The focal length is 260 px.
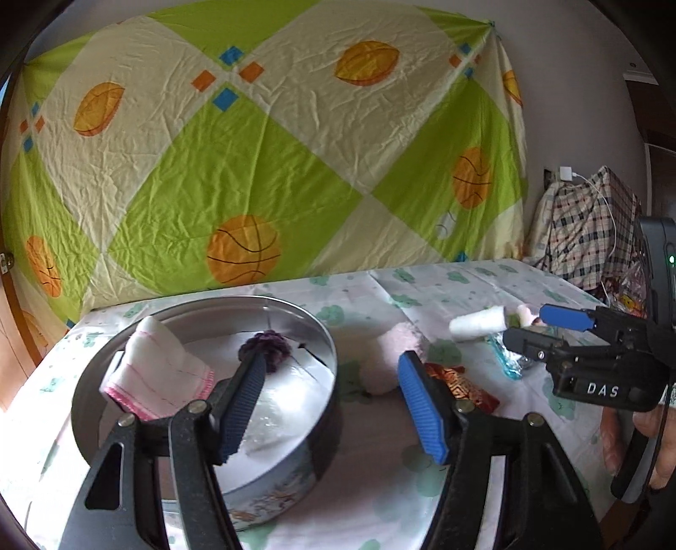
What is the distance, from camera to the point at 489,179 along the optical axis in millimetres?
528

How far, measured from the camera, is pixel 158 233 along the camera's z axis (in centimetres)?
40.3

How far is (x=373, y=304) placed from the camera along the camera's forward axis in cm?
42.3

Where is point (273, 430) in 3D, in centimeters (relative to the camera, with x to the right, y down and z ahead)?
(-5.0, 12.3, 19.9)

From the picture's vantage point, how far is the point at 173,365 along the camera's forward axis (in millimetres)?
215

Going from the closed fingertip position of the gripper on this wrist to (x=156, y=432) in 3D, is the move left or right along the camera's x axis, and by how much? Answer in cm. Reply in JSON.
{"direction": "left", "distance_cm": 5.9}

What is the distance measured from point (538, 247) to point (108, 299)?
3.863ft

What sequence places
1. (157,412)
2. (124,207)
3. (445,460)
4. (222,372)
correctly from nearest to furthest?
1. (445,460)
2. (157,412)
3. (222,372)
4. (124,207)

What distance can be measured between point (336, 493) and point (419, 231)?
53.8 cm

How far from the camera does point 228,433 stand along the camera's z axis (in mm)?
71

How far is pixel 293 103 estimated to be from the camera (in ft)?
1.220

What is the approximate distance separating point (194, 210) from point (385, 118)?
1.326 feet

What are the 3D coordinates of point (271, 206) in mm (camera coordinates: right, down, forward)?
(-106, -149, 442)

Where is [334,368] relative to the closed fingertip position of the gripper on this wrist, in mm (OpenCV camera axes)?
(3, 23, 53)

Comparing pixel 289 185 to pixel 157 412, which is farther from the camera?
pixel 289 185

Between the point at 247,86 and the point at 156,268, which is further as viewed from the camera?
the point at 156,268

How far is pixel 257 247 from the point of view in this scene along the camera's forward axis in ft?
1.544

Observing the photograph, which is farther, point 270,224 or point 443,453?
point 270,224

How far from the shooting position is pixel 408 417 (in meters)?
0.209

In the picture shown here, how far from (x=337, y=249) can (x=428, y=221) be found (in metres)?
0.225

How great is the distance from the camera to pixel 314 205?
1.523 ft

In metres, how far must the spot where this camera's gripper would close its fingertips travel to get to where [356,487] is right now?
0.115

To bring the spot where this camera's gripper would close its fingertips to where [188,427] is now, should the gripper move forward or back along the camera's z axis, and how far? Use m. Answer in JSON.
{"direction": "back", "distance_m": 0.068}

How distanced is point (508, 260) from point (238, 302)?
700 millimetres

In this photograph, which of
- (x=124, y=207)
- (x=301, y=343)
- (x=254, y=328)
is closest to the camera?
(x=301, y=343)

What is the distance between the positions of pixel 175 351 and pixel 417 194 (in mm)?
534

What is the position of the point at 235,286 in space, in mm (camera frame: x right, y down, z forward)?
(-193, -6, 502)
